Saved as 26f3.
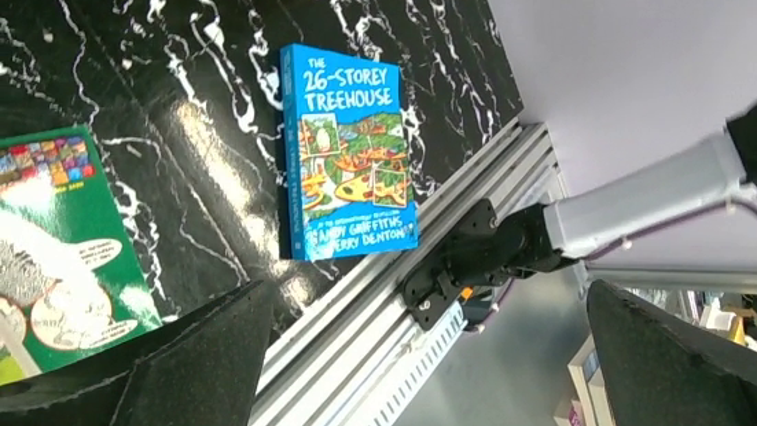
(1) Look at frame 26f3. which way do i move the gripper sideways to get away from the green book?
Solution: Right.
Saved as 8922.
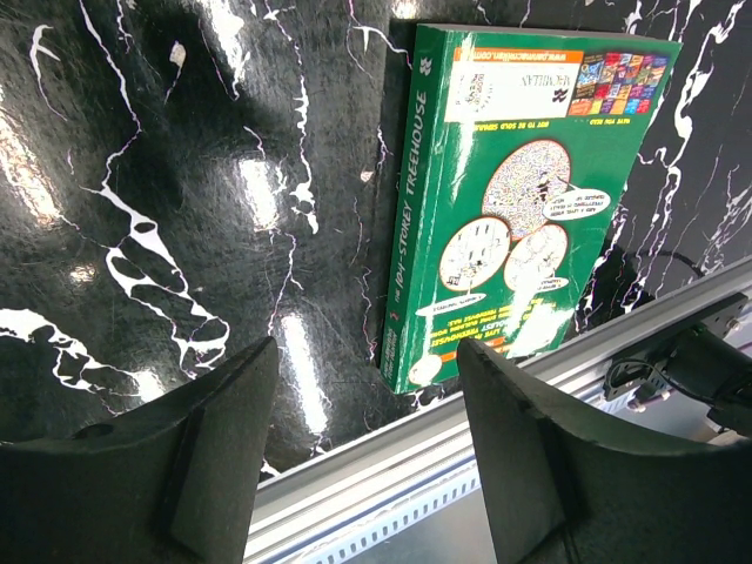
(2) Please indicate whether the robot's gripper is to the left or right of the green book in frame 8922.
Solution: Left.
